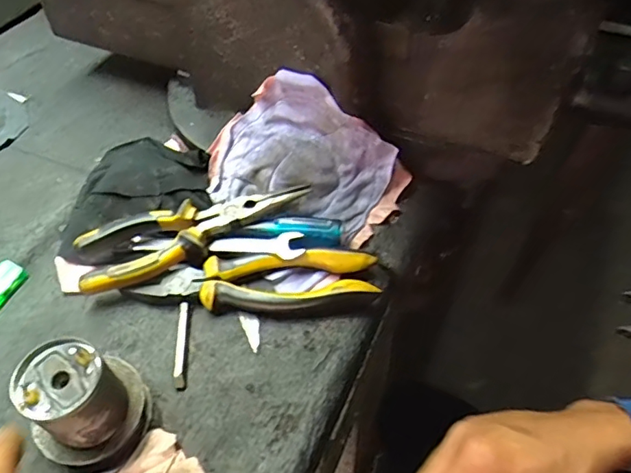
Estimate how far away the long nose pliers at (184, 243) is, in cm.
43.2
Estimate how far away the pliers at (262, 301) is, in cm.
42.2
